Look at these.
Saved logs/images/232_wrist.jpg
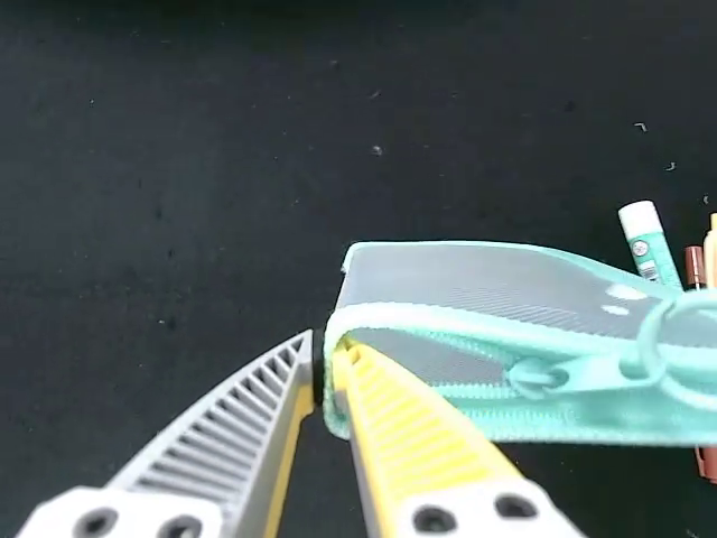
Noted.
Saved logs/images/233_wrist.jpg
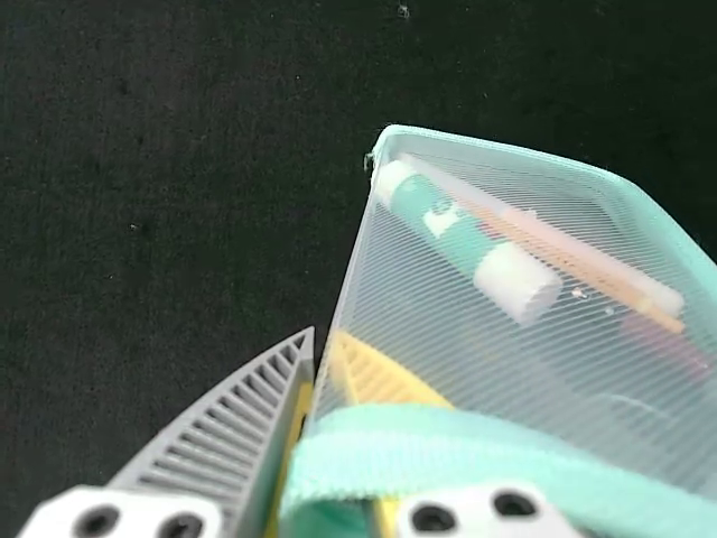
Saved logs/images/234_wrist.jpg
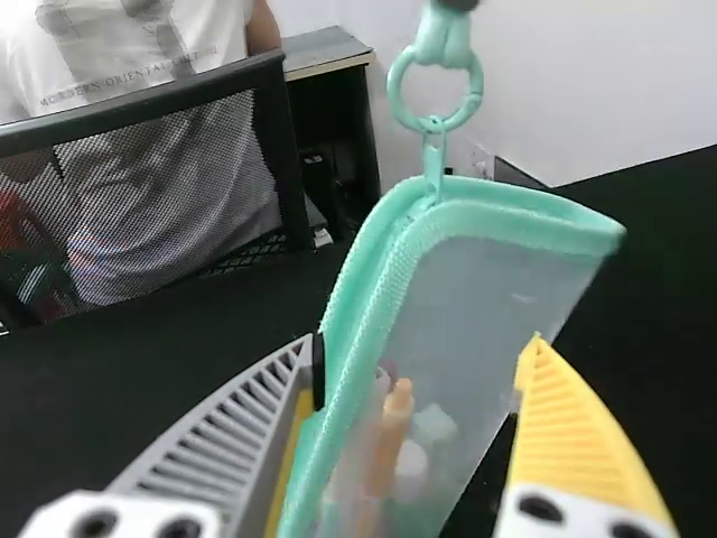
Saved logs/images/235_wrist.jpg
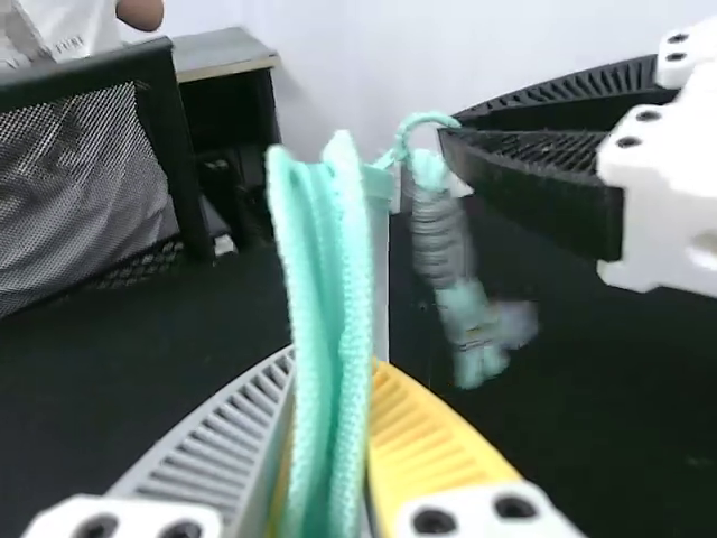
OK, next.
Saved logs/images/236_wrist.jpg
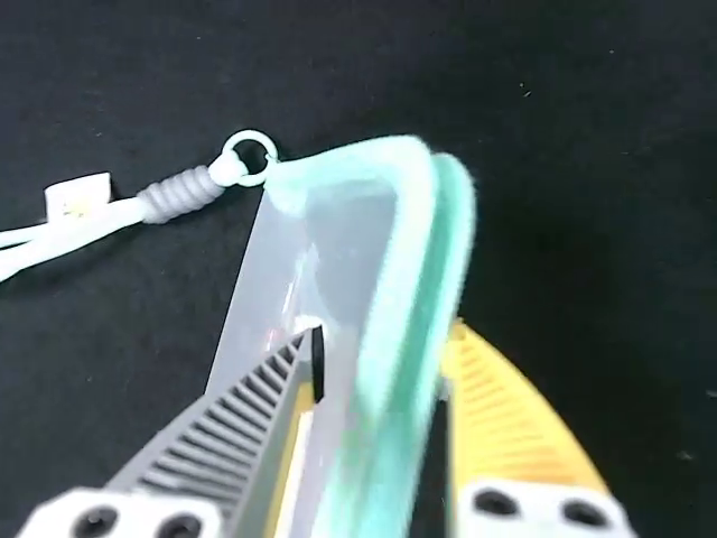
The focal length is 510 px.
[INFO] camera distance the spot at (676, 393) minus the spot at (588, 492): 136 millimetres
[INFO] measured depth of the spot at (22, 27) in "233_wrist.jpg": 246 millimetres
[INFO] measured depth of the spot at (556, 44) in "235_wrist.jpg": 938 millimetres
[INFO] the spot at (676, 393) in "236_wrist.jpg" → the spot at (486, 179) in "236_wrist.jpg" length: 119 millimetres
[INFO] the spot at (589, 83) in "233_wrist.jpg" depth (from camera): 255 millimetres
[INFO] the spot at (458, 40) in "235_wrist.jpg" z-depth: 1144 millimetres
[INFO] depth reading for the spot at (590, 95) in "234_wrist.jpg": 1143 millimetres
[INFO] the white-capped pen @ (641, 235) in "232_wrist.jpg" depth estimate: 312 millimetres
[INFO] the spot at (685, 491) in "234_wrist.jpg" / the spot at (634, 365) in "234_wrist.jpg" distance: 102 millimetres
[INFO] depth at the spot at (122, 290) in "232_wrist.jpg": 305 millimetres
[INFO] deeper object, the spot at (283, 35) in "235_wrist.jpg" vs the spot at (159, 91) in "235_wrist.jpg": The spot at (283, 35) in "235_wrist.jpg"
